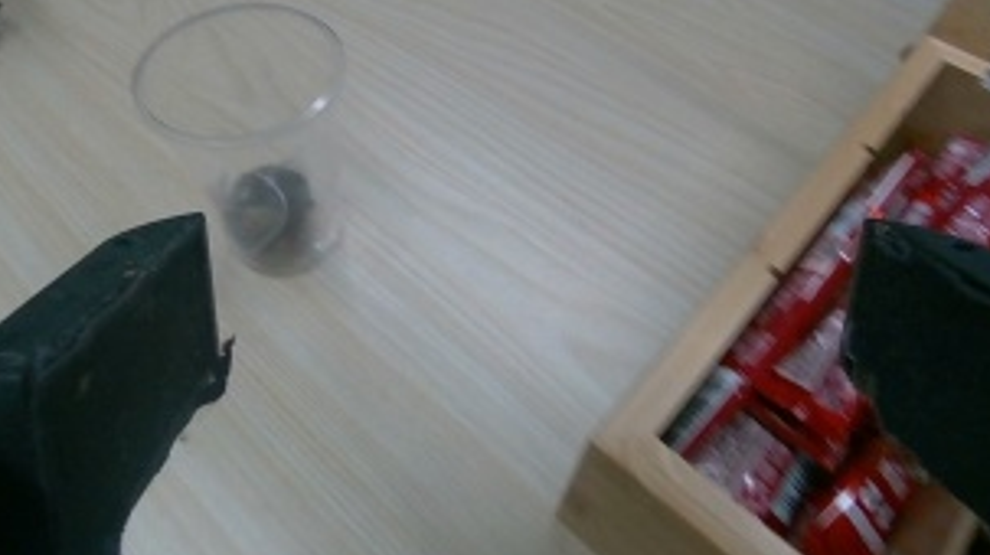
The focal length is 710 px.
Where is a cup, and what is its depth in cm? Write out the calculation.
Pixel: (240, 73)
Edges: (198, 13), (342, 227)
Size in the image = sqrt((342 - 198)^2 + (227 - 13)^2) = 258 px
Real size: about 9.9 cm
Distance from the camera = focal length * real size / size in the image = 710 * 9.9 / 258 = 27.2 cm
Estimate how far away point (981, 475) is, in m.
0.07
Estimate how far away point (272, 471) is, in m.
0.25
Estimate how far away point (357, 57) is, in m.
0.38
